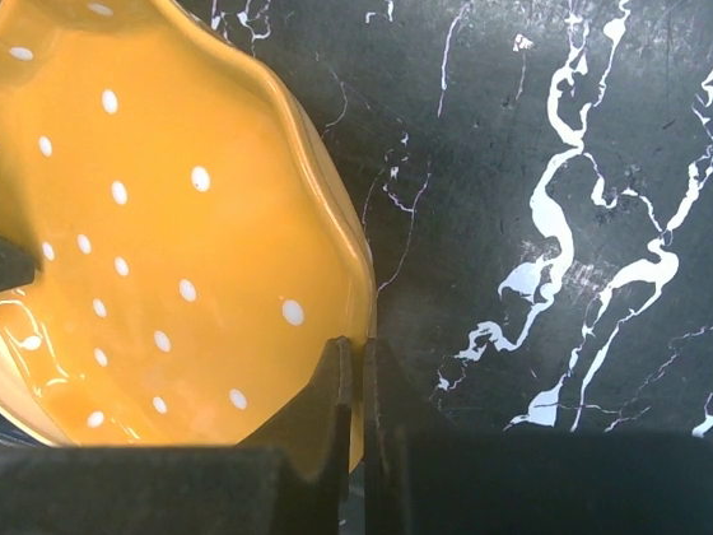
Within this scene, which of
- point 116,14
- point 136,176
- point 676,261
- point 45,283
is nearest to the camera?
point 116,14

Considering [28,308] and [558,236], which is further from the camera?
[28,308]

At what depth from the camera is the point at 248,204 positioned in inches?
6.47

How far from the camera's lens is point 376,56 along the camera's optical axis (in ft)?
0.69

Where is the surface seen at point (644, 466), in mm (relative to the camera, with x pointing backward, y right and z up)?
(-32, 17, -12)

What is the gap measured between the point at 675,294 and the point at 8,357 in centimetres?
29.3

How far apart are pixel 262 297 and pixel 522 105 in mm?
120

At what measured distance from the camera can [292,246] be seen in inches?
6.34

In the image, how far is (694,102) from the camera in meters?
0.20

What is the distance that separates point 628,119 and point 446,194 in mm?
72

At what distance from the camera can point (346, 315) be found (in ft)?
0.51

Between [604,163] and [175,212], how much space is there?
157 millimetres

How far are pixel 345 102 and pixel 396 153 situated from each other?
28mm

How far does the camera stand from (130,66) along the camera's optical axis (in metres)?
0.17

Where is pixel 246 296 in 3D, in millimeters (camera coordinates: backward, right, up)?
(-177, -35, -9)

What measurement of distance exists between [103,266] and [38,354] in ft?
0.22

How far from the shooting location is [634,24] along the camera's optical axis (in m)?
0.19

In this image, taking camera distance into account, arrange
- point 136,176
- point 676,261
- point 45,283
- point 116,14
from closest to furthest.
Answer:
point 116,14, point 136,176, point 676,261, point 45,283

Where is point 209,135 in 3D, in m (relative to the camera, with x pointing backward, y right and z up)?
(-0.164, -0.043, 0.039)

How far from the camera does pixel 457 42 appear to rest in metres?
0.20

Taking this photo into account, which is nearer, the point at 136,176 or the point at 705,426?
the point at 136,176

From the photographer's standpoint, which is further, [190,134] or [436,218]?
[436,218]

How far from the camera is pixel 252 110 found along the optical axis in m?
0.15
